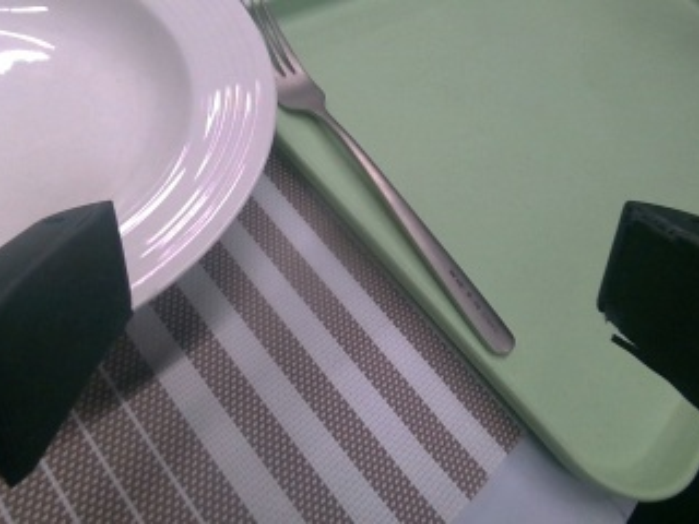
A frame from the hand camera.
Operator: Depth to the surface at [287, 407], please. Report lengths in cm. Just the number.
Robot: 15.8
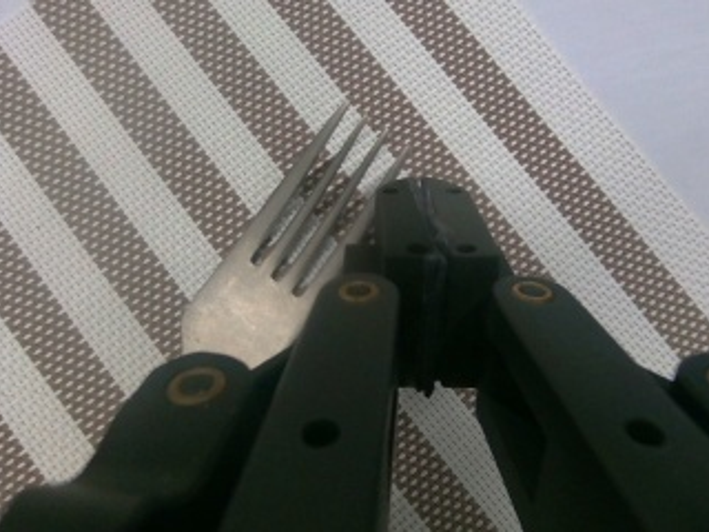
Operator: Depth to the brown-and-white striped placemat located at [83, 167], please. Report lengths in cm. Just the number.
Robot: 11.1
